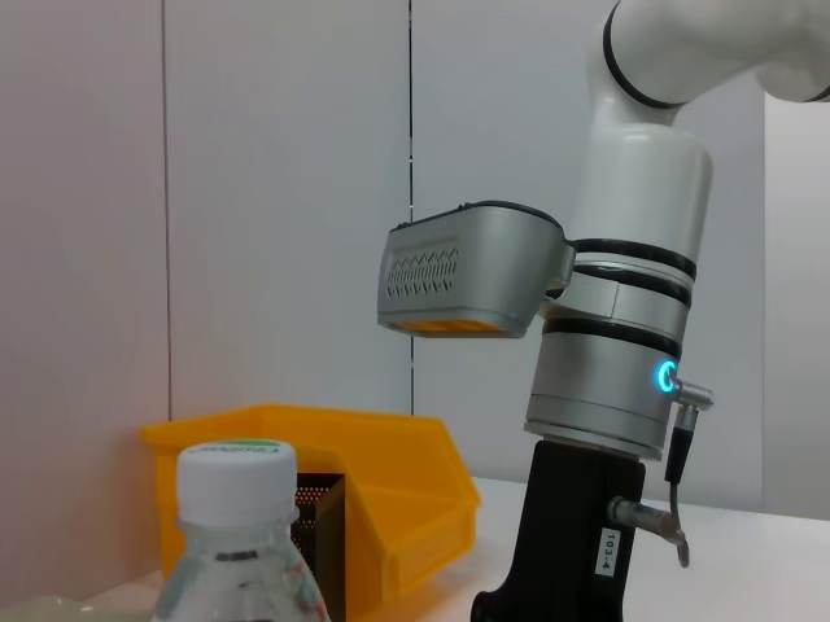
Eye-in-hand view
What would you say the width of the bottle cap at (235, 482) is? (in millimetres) 31 mm
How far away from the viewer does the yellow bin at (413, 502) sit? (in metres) 0.617 m
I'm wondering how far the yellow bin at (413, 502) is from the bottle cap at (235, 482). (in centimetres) 43.2 cm
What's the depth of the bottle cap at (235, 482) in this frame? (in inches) 7.9 in
